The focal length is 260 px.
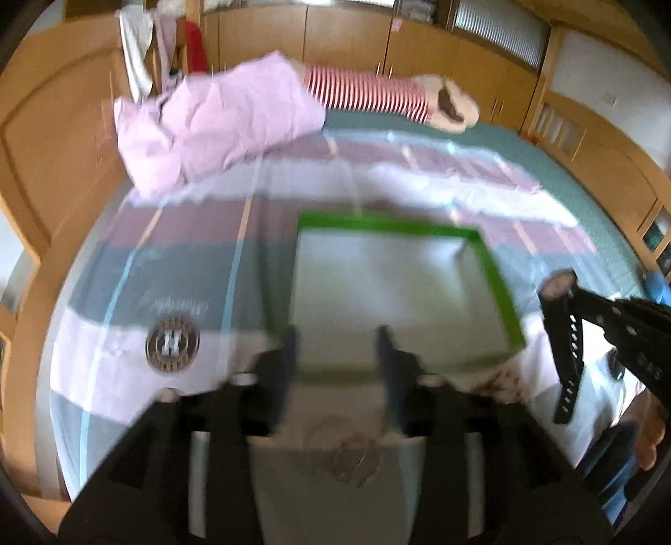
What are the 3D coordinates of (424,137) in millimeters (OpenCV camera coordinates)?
(294, -428, 747)

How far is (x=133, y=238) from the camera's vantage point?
1.219 ft

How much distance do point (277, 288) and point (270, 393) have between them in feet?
0.914

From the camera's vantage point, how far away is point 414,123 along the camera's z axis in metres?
0.879

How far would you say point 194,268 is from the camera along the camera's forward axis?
1.145 feet

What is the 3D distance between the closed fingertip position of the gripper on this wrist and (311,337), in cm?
18.3

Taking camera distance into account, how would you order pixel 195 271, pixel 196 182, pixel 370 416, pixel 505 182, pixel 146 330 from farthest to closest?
pixel 505 182
pixel 196 182
pixel 195 271
pixel 146 330
pixel 370 416

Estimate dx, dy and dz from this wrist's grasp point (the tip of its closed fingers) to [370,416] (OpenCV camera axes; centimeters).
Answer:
(3.9, 13.1, 11.9)

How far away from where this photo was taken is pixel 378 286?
0.363 metres

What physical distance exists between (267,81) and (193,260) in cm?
52.6

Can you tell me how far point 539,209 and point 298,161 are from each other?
0.714 meters

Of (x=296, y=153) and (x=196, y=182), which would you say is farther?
(x=296, y=153)

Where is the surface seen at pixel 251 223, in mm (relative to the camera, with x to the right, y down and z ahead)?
(-143, -74, 420)

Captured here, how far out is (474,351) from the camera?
0.305m

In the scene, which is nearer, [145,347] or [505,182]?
[145,347]

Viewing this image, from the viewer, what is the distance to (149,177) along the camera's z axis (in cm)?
39.9

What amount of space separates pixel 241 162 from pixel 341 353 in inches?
19.09

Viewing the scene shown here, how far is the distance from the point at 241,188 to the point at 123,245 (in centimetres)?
26.4

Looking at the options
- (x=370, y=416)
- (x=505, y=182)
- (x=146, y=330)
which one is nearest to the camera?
(x=370, y=416)

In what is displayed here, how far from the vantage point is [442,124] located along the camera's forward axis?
86.7 centimetres

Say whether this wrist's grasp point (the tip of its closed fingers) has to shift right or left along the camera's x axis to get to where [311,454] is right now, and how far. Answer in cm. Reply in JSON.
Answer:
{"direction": "left", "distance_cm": 2.5}

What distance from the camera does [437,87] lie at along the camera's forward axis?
0.854 meters

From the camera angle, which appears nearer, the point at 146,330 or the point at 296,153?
the point at 146,330

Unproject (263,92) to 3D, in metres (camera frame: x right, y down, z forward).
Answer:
(-0.187, -0.450, 0.537)

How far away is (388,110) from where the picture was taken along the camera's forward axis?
0.909 m

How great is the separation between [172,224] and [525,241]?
2.438 ft

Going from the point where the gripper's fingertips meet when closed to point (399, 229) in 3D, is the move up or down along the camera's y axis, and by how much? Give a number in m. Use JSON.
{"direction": "up", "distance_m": 0.088}
